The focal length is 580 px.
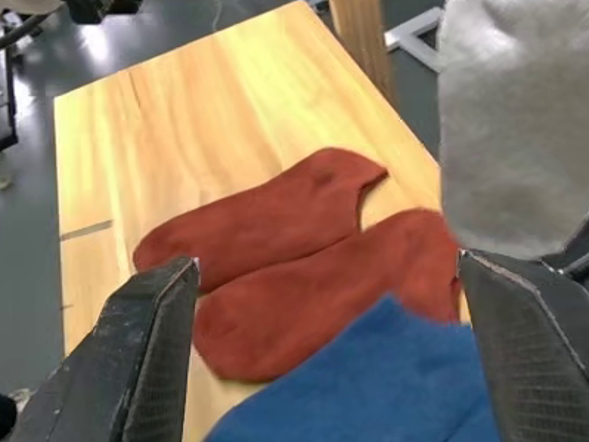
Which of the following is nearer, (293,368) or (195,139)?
(293,368)

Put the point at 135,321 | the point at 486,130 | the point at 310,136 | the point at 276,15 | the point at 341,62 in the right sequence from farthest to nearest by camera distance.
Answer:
the point at 276,15
the point at 341,62
the point at 310,136
the point at 486,130
the point at 135,321

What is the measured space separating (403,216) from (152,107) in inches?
12.02

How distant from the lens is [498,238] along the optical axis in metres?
0.316

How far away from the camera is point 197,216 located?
0.433 meters

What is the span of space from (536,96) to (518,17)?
1.42 inches

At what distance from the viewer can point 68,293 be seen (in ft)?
1.395

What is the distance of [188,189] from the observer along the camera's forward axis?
0.475 metres

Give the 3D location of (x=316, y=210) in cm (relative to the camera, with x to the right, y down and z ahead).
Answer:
(1.5, -0.8, 41.6)

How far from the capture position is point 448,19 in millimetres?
257

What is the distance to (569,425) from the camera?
68 millimetres

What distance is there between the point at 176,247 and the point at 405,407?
0.199 meters

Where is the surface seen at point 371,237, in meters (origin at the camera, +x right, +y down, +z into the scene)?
(0.050, 0.010, 0.382)

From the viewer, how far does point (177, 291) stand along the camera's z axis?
0.086 m

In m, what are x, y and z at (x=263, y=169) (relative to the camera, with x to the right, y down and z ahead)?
(-0.026, -0.042, 0.469)

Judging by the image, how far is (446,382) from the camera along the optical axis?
299mm

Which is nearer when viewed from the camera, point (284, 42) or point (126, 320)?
point (126, 320)

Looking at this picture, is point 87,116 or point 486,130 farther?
point 87,116

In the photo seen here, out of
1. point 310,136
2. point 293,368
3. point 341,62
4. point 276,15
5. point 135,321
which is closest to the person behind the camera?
point 135,321

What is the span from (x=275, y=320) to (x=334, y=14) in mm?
342

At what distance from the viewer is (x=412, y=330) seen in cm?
32.3

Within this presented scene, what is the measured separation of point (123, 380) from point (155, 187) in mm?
436
